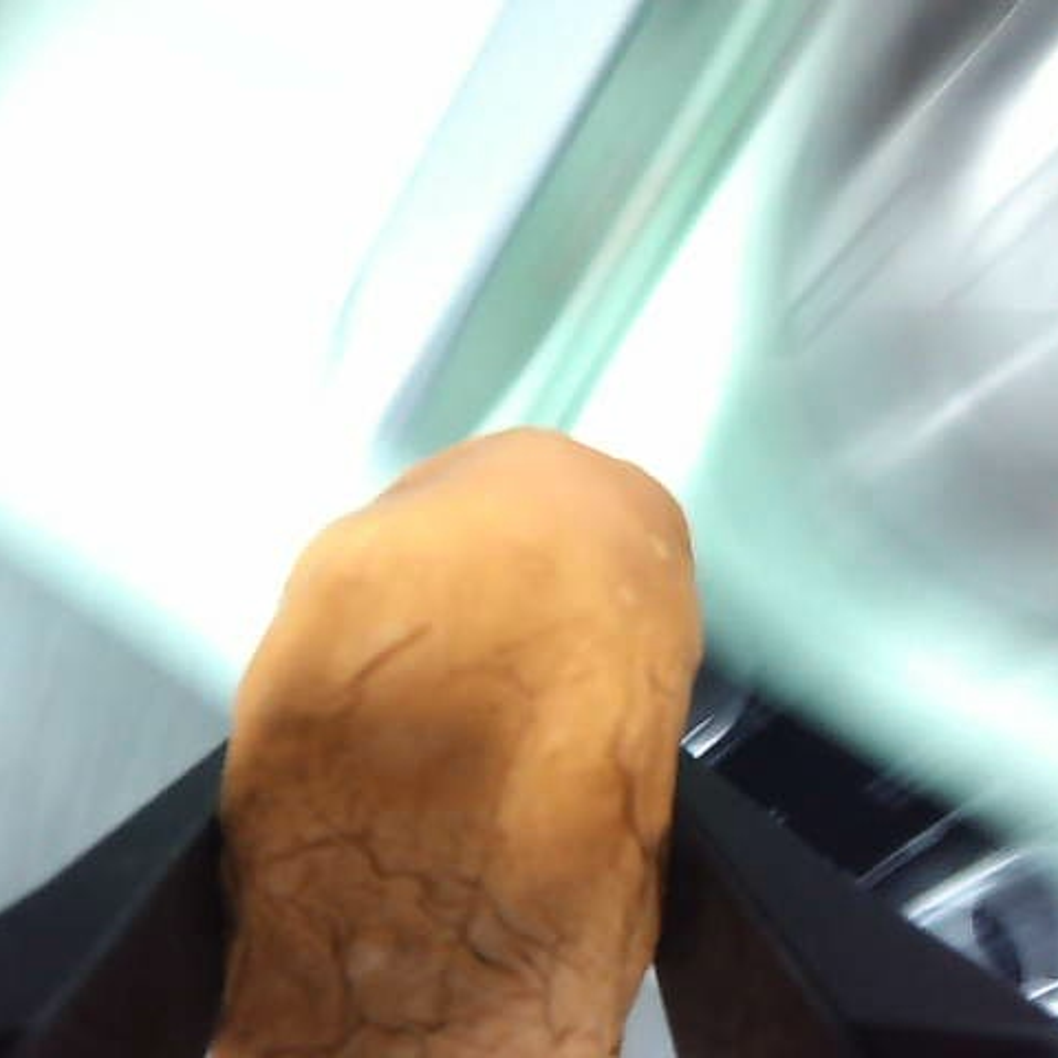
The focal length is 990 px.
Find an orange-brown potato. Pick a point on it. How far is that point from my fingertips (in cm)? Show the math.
Where the fingertips would meet: at (439, 764), depth: about 12.3 cm
Orange-brown potato: at (466, 688), depth: about 8.8 cm
Ahead = object depth - fingertip depth = 8.8 - 12.3 = -3.5 cm
Right of the fingertips: about 0.2 cm
Down from the fingertips: about -1.5 cm
Distance = sqrt(ahead^2 + right^2 + down^2) = sqrt((-3.5)^2 + 0.2^2 + (-1.5)^2) = 3.8 cm
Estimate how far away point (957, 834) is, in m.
0.221
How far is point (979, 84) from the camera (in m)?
0.202
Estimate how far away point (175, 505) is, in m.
0.241
